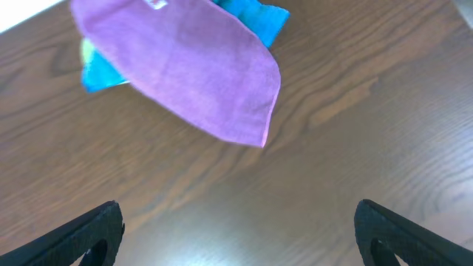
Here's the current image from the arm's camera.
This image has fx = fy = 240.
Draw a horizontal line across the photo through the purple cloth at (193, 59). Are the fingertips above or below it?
Below.
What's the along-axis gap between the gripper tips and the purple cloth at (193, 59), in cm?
About 23.8 cm.
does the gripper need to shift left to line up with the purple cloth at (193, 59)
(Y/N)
Y.
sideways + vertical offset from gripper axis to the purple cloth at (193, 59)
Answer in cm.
Left by 5.3 cm, up by 2.9 cm.
